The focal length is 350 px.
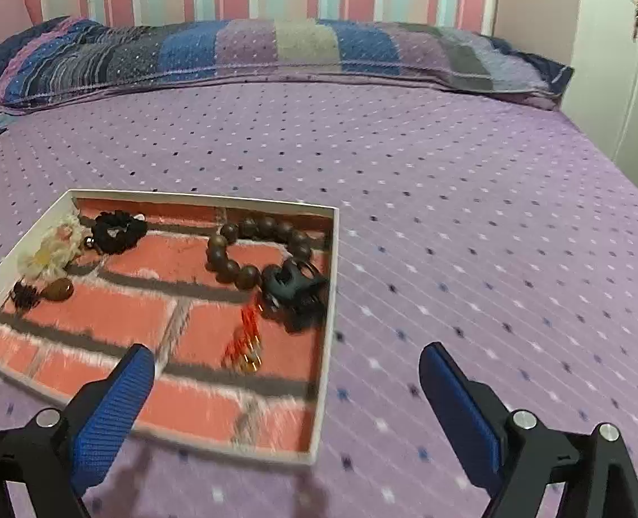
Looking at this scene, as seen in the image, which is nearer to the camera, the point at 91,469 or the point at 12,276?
the point at 91,469

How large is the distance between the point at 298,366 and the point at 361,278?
10.8 centimetres

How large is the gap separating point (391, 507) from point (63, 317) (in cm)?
30.4

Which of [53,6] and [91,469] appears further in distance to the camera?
[53,6]

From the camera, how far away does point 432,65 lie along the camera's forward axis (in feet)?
2.74

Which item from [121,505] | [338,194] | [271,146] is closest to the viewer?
[121,505]

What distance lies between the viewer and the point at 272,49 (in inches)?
30.56

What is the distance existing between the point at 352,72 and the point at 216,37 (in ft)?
1.23

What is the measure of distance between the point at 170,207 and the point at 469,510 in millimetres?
389

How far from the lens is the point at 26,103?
712 mm

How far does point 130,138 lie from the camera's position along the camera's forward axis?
20.59 inches

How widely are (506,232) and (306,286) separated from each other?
28.0 centimetres

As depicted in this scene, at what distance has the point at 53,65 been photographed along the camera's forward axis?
0.73 metres

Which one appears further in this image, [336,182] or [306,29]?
[306,29]

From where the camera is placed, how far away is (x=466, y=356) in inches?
10.21

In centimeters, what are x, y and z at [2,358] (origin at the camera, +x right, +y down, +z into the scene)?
(-27.8, 9.3, 20.3)

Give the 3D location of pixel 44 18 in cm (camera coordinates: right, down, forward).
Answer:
(-130.4, -119.7, 97.4)

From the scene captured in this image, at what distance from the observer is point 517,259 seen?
34.9 centimetres

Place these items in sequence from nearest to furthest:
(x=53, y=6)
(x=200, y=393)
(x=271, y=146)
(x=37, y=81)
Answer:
(x=200, y=393) < (x=271, y=146) < (x=37, y=81) < (x=53, y=6)

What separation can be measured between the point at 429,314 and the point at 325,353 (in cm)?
11.9

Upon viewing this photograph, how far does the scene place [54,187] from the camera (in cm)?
41.0

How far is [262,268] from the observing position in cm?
28.6

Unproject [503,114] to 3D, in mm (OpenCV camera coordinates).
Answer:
(499, -376, 773)
